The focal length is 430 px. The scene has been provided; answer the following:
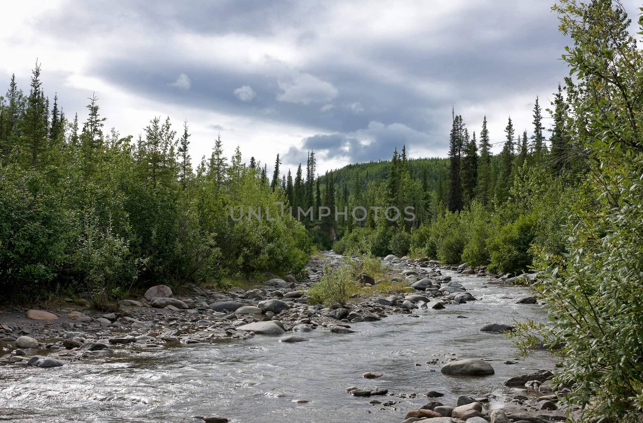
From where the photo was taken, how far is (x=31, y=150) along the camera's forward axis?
39750 mm

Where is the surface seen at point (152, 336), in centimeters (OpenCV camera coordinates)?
(-460, 339, 1171)

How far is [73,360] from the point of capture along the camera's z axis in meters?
8.97

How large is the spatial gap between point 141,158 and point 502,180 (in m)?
57.2

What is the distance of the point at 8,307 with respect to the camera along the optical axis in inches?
479

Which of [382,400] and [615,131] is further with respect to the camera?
[382,400]

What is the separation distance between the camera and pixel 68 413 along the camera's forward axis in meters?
6.15

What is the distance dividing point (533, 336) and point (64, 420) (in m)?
6.24

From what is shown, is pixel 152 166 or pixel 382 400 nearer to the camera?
pixel 382 400

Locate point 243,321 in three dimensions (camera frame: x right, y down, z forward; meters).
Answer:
(-2.63, 3.70, 14.52)

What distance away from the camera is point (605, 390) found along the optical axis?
416 centimetres

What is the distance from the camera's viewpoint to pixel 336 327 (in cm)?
1384

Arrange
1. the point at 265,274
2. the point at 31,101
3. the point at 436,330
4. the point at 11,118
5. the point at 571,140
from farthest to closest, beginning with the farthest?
the point at 11,118, the point at 31,101, the point at 265,274, the point at 436,330, the point at 571,140

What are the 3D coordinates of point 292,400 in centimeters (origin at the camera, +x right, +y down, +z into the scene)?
(-49, 314, 718)

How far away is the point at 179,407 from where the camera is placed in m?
6.66

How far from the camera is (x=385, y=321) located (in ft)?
50.3

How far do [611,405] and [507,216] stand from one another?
35.0m

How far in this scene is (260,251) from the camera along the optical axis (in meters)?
26.3

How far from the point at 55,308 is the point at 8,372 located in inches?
230

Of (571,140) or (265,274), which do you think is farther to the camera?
(265,274)

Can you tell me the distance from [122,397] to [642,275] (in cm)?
721

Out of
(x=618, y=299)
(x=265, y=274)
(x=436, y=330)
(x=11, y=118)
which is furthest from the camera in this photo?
(x=11, y=118)

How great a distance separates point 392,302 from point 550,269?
14.1 meters
